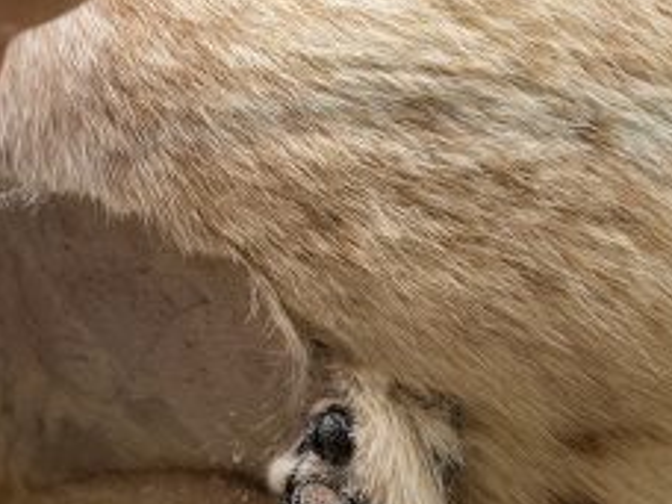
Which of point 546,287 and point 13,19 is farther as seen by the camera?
point 546,287

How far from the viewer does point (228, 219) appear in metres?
1.00

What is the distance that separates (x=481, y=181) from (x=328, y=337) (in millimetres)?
112

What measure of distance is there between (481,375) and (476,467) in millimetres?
53

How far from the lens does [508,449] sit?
3.27ft

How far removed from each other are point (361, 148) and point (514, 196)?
0.26 ft

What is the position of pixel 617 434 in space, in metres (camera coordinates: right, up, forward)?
(0.14, -0.09, 0.98)

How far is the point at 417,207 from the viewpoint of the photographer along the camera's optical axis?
3.20 feet

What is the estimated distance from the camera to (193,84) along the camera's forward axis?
3.27 ft

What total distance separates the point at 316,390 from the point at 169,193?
12 cm

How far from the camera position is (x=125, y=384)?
105 cm

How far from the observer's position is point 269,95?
984 millimetres

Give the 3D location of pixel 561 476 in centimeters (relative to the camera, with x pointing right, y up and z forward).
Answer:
(11, -11, 100)

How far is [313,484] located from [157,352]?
0.12 meters

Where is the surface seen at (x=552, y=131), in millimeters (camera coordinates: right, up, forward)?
(103, 58, 950)

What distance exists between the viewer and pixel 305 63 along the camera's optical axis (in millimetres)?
977

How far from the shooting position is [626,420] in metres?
0.98

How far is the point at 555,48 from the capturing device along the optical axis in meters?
0.95

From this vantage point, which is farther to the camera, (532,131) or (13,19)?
(532,131)

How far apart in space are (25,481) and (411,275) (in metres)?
0.26

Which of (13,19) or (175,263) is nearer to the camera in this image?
(13,19)
